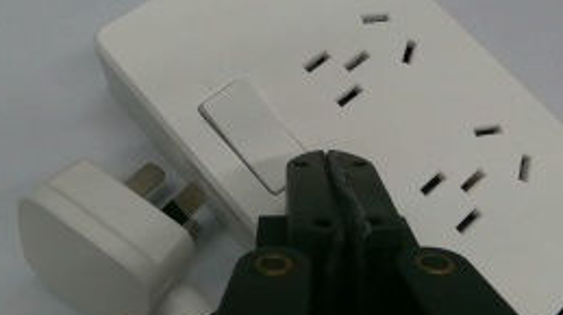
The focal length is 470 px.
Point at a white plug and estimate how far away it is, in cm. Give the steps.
Position in the image: (109, 248)
Endpoints: (48, 181), (179, 279)
Span in pixels = √((179 − 48)² + (279 − 181)²) = 164 px
Actual span ≈ 3.3 cm
Depth = focal length × actual span / span in pixels = 470 × 3.3 / 164 = 9.5 cm
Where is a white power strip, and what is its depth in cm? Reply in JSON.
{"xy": [294, 53], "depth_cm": 12.4}
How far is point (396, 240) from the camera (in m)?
0.08
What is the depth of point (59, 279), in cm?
11.0
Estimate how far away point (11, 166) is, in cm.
13.0
